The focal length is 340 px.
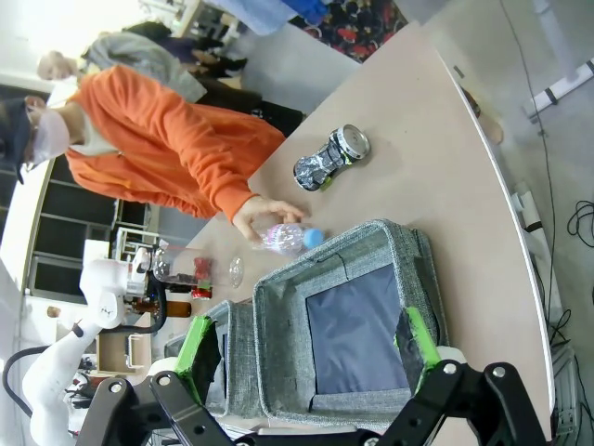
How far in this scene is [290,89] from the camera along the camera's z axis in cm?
255.7

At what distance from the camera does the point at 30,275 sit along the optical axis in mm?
4498

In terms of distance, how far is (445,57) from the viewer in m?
1.32

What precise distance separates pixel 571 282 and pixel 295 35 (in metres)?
2.80

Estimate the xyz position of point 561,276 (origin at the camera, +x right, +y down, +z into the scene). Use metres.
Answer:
(0.857, 0.149, 0.852)

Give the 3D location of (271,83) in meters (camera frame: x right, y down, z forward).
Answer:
(-0.239, -1.337, 2.854)

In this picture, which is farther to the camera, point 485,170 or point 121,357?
point 121,357

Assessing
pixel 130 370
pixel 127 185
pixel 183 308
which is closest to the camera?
pixel 127 185

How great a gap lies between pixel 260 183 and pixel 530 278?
611 millimetres

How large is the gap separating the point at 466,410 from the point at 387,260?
1.113ft

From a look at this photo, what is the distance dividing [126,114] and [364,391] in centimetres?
75.8

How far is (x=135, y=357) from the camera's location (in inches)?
84.68

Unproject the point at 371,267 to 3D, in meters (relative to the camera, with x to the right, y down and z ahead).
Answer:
(0.099, 0.049, 0.444)

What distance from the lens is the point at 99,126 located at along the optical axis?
0.71 m

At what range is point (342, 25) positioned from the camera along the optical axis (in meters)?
0.79

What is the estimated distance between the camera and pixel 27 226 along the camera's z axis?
14.730 feet

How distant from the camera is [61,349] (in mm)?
647

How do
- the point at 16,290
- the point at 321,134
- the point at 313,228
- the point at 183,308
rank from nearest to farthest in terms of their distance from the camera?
the point at 313,228 → the point at 321,134 → the point at 183,308 → the point at 16,290

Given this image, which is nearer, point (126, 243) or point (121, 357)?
point (121, 357)

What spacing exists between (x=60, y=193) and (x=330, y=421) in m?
6.86

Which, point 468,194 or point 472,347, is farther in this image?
point 468,194

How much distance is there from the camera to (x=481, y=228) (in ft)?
1.09

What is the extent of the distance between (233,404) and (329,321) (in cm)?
22.0
